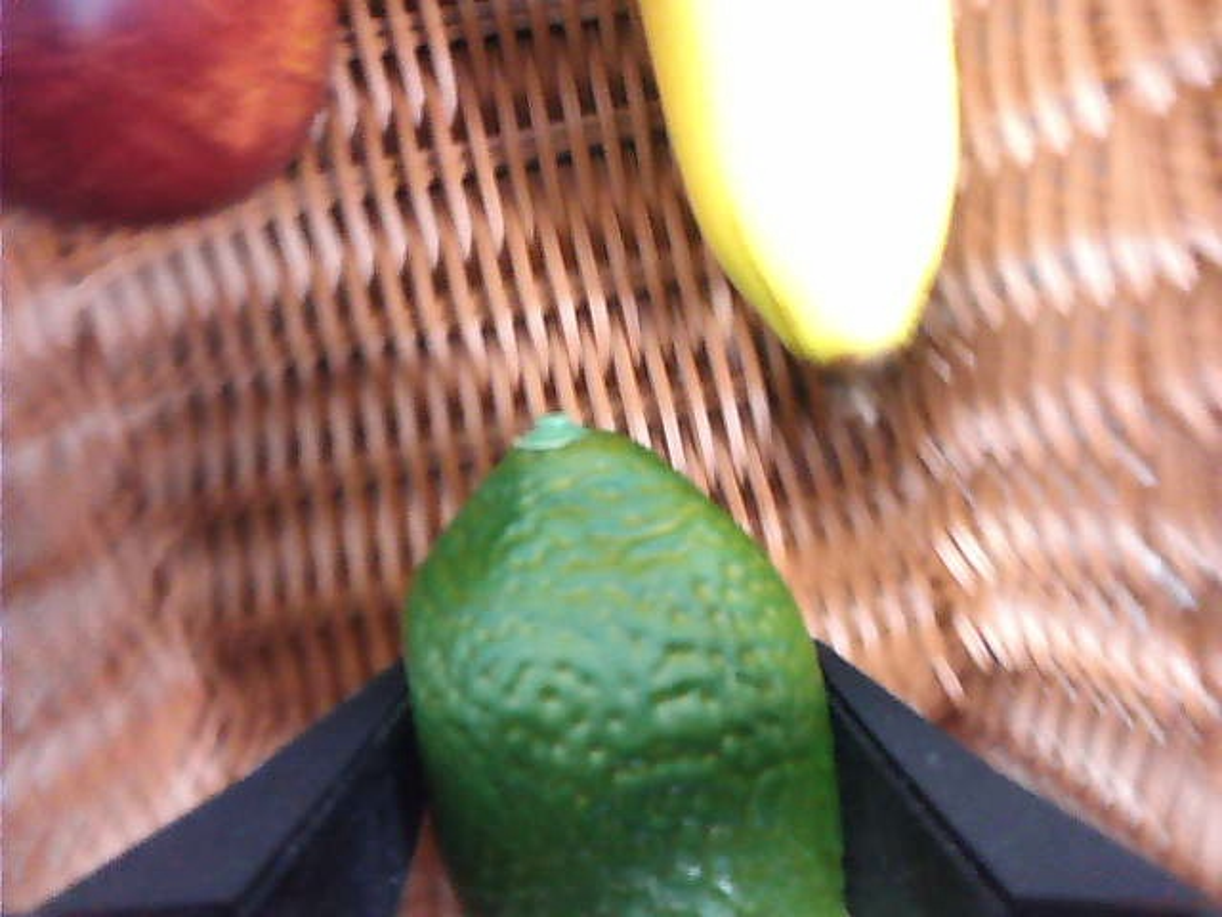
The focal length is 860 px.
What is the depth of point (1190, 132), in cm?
10.4
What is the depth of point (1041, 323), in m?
0.129
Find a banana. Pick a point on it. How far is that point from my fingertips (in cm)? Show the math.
Where the fingertips would meet: at (632, 668), depth ≈ 12.3 cm
Banana: at (812, 165), depth ≈ 11.8 cm
Ahead = object depth - fingertip depth = 11.8 - 12.3 = -0.5 cm
Right of the fingertips ≈ 2.4 cm
Down from the fingertips ≈ -7.0 cm
Straight-line distance = √(ahead² + right² + down²) = √((-0.5)² + 2.4² + (-7.0)²) = 7.4 cm
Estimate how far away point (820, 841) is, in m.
0.092
